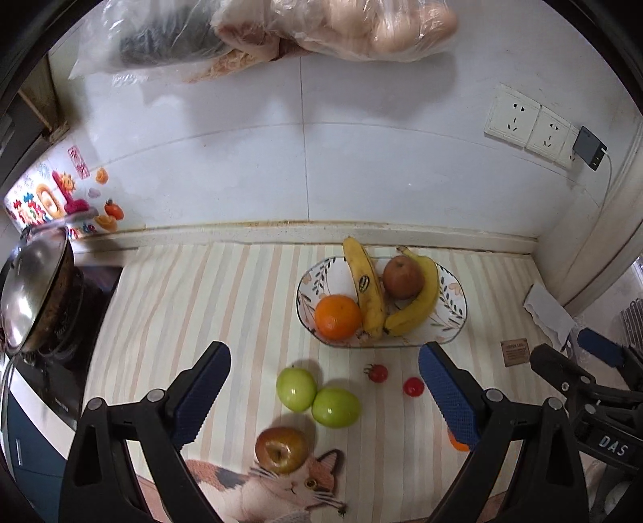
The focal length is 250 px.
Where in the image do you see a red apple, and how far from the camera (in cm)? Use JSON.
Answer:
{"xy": [403, 277], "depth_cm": 34.6}

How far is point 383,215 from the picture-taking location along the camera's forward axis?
42.8 centimetres

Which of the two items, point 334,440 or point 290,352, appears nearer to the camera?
point 334,440

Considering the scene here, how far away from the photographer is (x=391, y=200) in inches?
15.59

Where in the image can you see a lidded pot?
(31, 297)

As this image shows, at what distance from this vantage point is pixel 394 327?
32.6 cm

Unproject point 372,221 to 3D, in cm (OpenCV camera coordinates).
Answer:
(9.0, -9.5, 44.0)

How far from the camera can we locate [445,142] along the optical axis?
293mm

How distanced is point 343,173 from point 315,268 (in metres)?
0.16

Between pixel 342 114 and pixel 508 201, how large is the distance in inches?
13.90

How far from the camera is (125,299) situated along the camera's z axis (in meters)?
0.39

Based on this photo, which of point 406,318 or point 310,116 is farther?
point 406,318

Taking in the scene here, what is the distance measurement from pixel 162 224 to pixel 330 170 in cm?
36.9

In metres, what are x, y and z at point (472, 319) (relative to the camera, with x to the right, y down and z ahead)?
(0.260, 0.081, 0.372)

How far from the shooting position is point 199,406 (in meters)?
0.07

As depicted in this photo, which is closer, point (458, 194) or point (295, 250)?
point (458, 194)

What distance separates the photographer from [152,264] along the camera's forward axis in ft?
1.45

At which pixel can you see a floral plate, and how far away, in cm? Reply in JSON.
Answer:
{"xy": [454, 317], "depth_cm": 35.9}

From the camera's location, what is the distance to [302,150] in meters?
0.32

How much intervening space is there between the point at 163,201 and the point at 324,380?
0.43m
